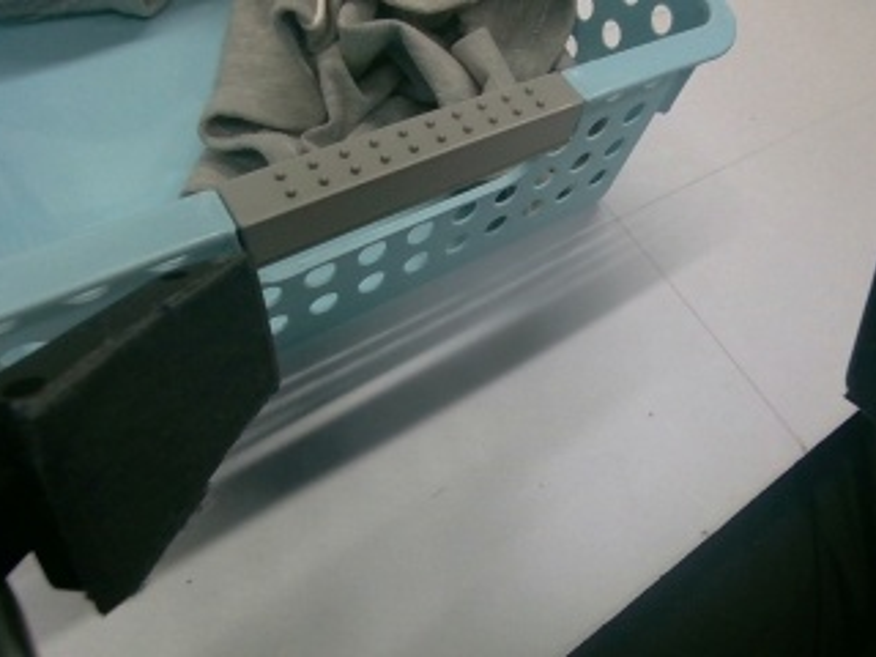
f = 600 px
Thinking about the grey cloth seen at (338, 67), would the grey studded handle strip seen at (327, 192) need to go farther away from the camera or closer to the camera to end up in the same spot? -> farther
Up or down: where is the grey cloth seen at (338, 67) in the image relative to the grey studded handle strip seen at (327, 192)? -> up
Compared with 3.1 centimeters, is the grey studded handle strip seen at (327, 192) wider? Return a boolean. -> false
